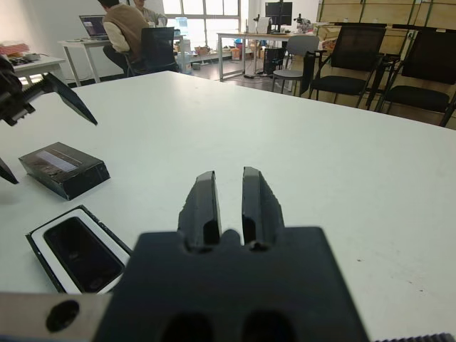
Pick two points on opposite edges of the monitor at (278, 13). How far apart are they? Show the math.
True size ≈ 39.5 cm
Opposite edges: (265, 13), (291, 13)
Size in the image = 291 - 265 = 26 px
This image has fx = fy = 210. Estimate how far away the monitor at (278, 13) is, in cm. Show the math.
Distance from the camera = focal length · true size / size in the image = 210 · 39.5 / 26 = 319.0 cm
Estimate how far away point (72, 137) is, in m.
0.373
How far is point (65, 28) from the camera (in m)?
2.744
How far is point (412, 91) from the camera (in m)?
1.644
